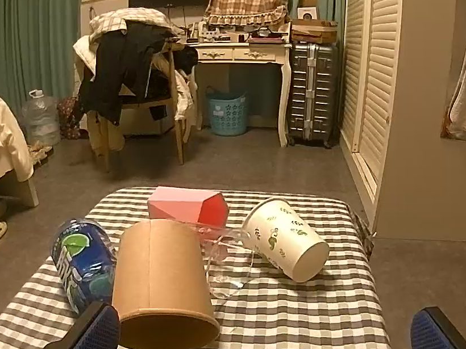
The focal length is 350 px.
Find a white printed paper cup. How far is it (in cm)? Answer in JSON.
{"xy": [274, 227], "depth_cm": 37.2}
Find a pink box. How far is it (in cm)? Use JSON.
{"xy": [180, 204], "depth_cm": 42.5}
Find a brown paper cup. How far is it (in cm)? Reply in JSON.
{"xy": [161, 294], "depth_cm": 23.2}
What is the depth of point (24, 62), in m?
2.723
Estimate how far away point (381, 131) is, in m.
1.440
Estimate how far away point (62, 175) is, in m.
1.908
